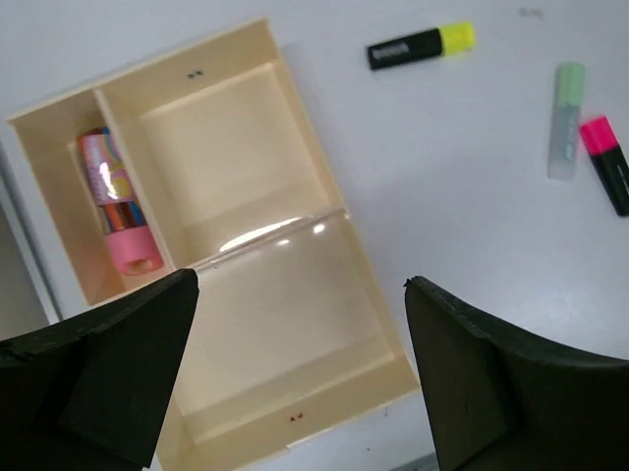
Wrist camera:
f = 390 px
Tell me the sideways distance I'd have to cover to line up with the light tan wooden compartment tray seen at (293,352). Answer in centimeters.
Should be 1.5 centimeters left.
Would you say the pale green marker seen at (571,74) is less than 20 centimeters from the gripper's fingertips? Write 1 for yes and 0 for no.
0
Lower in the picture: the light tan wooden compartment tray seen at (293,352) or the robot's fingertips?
In the picture, the light tan wooden compartment tray seen at (293,352) appears lower than the robot's fingertips.
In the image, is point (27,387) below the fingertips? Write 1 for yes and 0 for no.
1.
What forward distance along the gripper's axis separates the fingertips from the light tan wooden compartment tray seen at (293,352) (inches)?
Still 2.8 inches.
